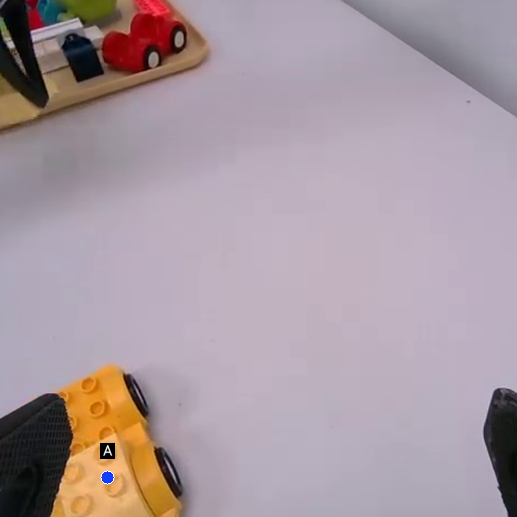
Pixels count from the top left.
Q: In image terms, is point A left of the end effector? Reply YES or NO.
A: YES
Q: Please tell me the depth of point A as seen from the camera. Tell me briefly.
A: Depth: 19.7 cm.
